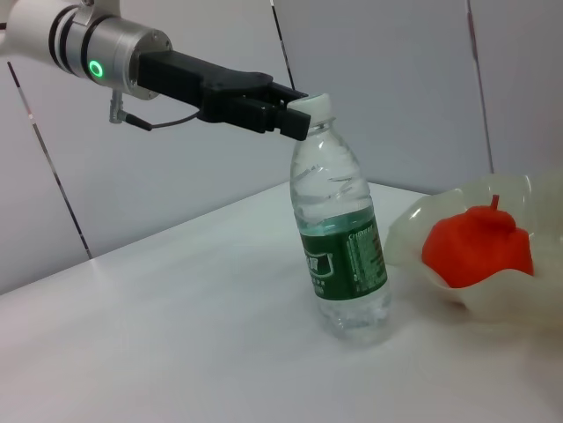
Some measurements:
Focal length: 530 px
If someone viewed this photo upside down, would the bottle @ (331, 197) look higher than the white cap @ (318, 106) to them?
yes
If the photo were a map with north at the top, would the white cap @ (318, 106) be north of the bottle @ (331, 197)?
yes
